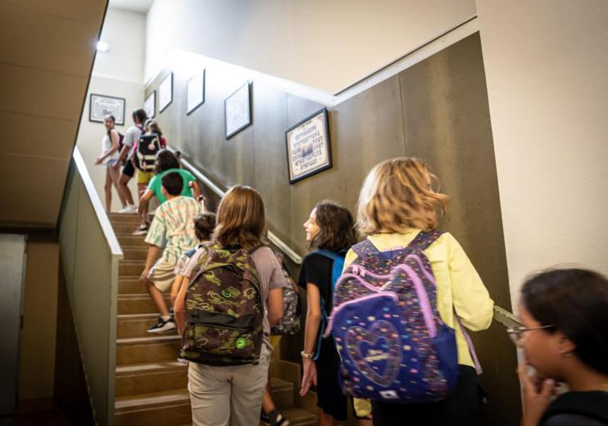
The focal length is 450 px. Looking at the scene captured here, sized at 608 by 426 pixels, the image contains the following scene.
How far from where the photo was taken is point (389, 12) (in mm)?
3084

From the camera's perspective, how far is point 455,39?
264cm

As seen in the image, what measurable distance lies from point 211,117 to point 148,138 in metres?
1.05

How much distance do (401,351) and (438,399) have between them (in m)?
0.15

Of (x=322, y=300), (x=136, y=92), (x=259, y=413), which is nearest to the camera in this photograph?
(x=259, y=413)

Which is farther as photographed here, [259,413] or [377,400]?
[259,413]

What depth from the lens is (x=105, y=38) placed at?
930 centimetres

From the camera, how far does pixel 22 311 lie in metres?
5.59

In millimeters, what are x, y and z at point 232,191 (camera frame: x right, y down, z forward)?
(-315, -95, 1983)

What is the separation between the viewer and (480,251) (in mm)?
2434

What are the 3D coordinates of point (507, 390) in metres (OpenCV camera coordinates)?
(1.01, 0.88, 2.22)

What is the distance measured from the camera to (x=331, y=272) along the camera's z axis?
2.22 metres

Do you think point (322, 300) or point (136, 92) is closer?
point (322, 300)

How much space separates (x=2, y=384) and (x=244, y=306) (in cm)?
525

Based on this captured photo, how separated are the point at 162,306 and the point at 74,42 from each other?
7.33ft

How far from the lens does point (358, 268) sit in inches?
52.4

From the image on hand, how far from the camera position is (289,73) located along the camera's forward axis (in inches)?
169

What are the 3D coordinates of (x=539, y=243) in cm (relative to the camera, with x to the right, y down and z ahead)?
(92, 12, 175)

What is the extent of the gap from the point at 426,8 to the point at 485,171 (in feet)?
3.74

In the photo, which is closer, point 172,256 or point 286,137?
point 172,256

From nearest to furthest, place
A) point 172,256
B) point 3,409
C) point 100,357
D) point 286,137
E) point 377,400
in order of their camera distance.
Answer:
point 377,400 < point 100,357 < point 172,256 < point 286,137 < point 3,409

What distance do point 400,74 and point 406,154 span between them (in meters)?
0.56

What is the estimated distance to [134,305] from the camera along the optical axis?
4078mm
